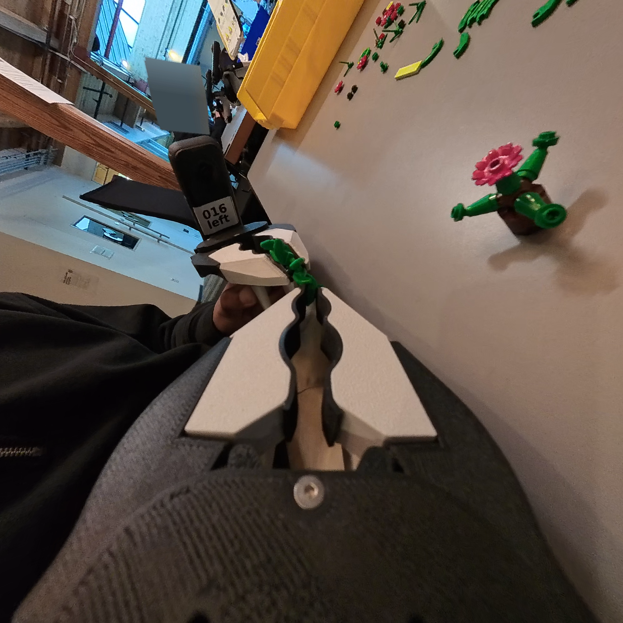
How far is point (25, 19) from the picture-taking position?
341.5 cm

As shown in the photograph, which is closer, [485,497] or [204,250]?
[485,497]

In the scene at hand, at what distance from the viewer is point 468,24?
184 mm

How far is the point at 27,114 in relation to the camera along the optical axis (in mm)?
1353

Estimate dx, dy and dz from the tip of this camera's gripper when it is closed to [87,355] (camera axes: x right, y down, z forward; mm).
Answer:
(-234, 61, 121)

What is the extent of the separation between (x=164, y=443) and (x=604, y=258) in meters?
0.145

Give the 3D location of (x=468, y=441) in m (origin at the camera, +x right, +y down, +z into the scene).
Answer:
(0.038, 0.031, 0.063)

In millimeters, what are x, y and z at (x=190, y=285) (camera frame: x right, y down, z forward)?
(-2060, -441, 4466)

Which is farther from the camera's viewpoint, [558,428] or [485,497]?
[558,428]

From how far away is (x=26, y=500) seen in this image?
17.6 cm

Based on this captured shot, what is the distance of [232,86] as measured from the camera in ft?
3.499

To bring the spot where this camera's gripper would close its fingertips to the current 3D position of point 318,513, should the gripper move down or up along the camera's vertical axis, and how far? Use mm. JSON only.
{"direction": "down", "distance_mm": 51}

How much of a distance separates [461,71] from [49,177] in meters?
6.710

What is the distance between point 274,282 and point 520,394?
0.127 m

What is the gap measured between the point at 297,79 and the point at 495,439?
551 mm

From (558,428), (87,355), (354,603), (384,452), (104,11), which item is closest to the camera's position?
(354,603)

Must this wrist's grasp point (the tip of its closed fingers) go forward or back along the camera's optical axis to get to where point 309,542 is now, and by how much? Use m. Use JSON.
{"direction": "back", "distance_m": 0.109}

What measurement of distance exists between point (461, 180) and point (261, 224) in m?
0.175

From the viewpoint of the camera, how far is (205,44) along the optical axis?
15.637 feet

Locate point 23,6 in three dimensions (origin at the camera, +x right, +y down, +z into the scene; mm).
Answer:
(-3943, -4183, 3583)

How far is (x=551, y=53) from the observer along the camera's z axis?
12.9cm

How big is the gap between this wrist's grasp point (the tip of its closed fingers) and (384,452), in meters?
0.105

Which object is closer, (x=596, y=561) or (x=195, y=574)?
(x=195, y=574)

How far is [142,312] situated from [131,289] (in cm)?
409.9

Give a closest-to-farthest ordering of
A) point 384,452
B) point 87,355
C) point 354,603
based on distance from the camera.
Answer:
point 354,603 → point 384,452 → point 87,355

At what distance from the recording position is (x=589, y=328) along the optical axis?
8.6 centimetres

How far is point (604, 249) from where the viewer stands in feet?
0.292
